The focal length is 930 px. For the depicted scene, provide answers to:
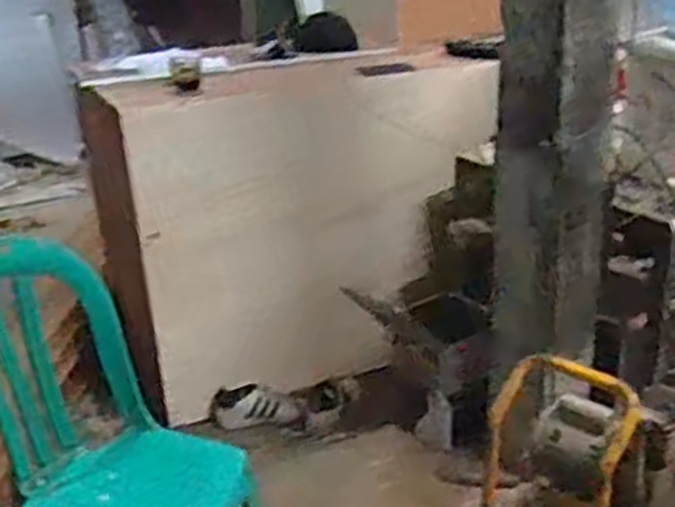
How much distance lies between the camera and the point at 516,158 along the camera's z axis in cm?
202.4

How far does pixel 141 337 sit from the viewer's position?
240.9 centimetres

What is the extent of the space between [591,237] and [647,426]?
575 mm

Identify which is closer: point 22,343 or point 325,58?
point 22,343

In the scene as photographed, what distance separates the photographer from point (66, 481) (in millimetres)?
1733

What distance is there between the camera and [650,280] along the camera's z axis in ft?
6.865

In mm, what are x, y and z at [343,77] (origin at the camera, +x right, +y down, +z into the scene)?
(22, -457, 2511)

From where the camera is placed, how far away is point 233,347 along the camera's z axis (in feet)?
8.352

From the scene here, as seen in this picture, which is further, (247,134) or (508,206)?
(247,134)

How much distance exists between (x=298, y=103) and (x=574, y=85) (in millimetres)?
851

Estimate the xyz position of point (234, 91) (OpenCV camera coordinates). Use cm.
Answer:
(-24.8, -39.6, 239.9)

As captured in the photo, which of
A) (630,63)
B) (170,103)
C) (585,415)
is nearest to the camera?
(585,415)

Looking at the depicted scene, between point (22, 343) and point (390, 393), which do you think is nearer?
point (22, 343)

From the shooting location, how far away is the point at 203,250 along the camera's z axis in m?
2.443

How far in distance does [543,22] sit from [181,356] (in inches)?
48.45

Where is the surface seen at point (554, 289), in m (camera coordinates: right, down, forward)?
(0.490, 0.080, 2.074)

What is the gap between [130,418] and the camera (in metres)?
1.885

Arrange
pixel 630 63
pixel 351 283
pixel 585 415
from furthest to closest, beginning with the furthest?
pixel 351 283, pixel 630 63, pixel 585 415

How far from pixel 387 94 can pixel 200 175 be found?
1.842 ft

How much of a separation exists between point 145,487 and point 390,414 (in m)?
0.855

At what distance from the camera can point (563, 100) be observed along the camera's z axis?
1.881 meters

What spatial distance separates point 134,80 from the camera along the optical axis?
7.517 ft

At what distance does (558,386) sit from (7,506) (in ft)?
3.468
